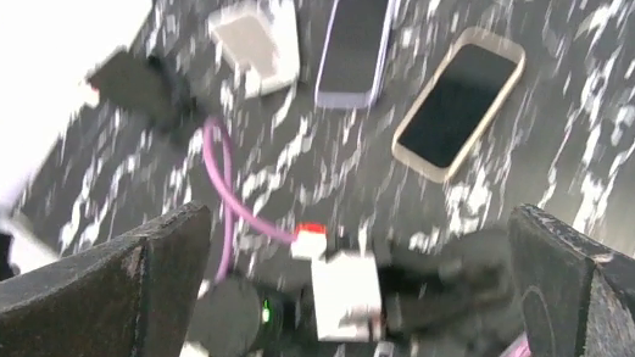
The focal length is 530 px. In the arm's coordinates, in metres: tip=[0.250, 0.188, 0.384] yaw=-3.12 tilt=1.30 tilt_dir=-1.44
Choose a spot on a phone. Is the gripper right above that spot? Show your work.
Phone: at (457, 104)
Spot straight below the gripper: (526, 323)
Gap right in the image ~ -0.043 m
Gap up in the image ~ 0.218 m
Image right, in the arm's axes = (cos(yaw), sin(yaw)) = (cos(-3.12), sin(-3.12)) = (-1.000, -0.022)
Image up, in the arm's axes = (-sin(yaw), cos(yaw)) = (0.022, -1.000)
Move = gap right * image right + gap up * image up = -0.043 * (-1.000, -0.022) + 0.218 * (0.022, -1.000) = (0.048, -0.217) m
New position = tip + move = (0.250, 0.188) + (0.048, -0.217) = (0.298, -0.029) m
Distance to move = sqrt(0.048**2 + (-0.217)**2) = 0.222 m
Lined up (within 0.02 m)? 0.222 >= 0.02, so no
